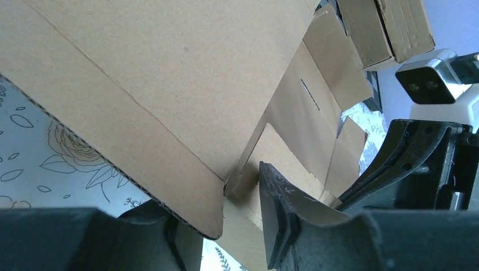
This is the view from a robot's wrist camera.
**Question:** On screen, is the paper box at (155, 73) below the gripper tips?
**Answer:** no

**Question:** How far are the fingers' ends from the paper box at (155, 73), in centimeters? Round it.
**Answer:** roughly 7 centimeters

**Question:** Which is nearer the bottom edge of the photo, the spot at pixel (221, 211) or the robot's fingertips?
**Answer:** the spot at pixel (221, 211)

